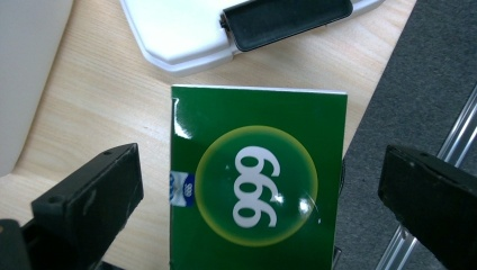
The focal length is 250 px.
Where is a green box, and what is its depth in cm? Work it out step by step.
Pixel: (257, 136)
Edges: (171, 177), (339, 180)
Size in the image = √((339 − 171)² + (180 − 177)²) = 168 px
Physical size ≈ 7.3 cm
Depth = focal length × physical size ÷ size in the image = 250 × 7.3 ÷ 168 = 10.9 cm
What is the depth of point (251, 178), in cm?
10.6
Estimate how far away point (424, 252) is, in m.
0.874
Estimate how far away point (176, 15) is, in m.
0.146
